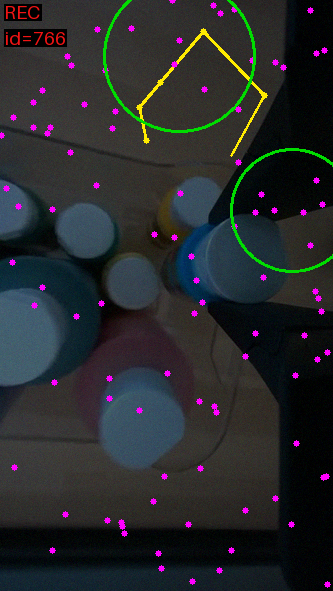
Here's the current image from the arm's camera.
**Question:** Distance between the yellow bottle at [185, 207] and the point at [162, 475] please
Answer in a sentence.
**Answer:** The segment joining the yellow bottle at [185, 207] and the point at [162, 475] has a length of 246 millimetres.

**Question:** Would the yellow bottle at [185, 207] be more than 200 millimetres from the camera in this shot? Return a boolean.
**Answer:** false

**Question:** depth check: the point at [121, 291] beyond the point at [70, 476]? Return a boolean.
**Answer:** false

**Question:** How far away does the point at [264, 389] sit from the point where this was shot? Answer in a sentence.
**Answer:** From where the picture was taken, the point at [264, 389] is about 289 millimetres away.

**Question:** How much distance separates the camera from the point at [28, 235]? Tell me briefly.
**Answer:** The depth of the point at [28, 235] is 155 millimetres.

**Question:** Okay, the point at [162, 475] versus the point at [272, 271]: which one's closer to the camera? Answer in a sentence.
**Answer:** Looking at the point at [162, 475] and the point at [272, 271], the camera sits closer to the point at [272, 271].

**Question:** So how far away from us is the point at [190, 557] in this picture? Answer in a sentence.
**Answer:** The camera is separated from the point at [190, 557] by 271 millimetres.

